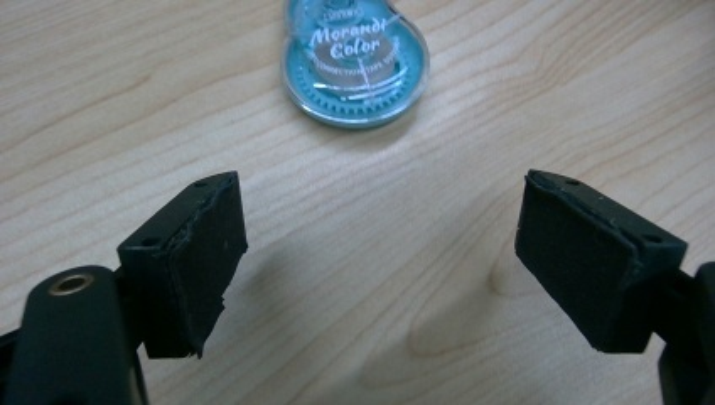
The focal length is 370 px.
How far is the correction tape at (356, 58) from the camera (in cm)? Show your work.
Real size ≈ 5.2 cm
Opposite edges: (282, 64), (427, 64)
Apparent size = 427 - 282 = 145 px
Distance = focal length · real size / apparent size = 370 · 5.2 / 145 = 13.3 cm
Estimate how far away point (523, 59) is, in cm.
14.4
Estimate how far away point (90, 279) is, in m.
0.064
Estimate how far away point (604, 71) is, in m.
0.143
